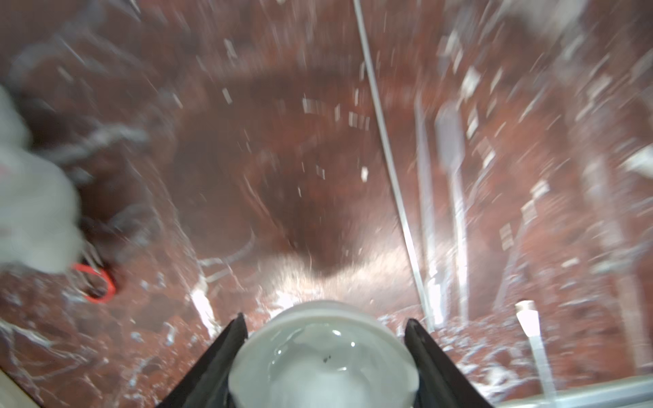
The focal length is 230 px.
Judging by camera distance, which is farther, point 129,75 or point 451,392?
point 129,75

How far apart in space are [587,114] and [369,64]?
5.70 inches

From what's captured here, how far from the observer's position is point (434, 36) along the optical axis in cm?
14.0

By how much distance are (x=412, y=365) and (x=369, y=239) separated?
85mm

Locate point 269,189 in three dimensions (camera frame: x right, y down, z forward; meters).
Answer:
(-0.037, -0.008, 0.151)

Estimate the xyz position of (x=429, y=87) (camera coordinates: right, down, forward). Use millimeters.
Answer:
(65, -68, 144)

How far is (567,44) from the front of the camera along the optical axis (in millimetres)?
142

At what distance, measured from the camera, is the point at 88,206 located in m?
0.151

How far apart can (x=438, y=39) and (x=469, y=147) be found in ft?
0.215

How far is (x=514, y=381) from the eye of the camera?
0.173 m

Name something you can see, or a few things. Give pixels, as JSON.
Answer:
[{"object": "small white round dish", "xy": [325, 356]}]

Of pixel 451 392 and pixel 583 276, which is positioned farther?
pixel 583 276

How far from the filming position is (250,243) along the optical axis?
0.512 feet

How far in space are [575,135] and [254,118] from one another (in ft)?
0.686

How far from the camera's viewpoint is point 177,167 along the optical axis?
0.148 m

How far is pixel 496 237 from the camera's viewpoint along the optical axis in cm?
15.8

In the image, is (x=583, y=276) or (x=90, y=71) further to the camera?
(x=583, y=276)

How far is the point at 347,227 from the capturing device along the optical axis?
0.155 m
